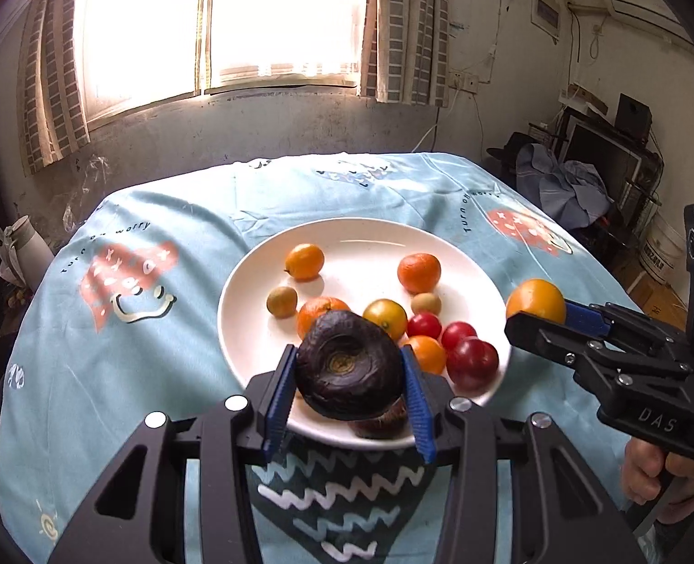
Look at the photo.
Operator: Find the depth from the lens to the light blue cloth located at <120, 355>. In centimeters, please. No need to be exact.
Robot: roughly 18 centimeters
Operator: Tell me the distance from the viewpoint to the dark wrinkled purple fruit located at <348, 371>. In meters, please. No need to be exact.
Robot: roughly 0.10 meters
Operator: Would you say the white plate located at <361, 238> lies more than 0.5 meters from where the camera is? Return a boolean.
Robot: false
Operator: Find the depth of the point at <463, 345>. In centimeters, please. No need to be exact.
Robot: roughly 18 centimeters
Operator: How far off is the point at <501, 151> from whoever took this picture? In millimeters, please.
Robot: roughly 1046 millimeters
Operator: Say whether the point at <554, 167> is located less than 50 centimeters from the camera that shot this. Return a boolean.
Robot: false
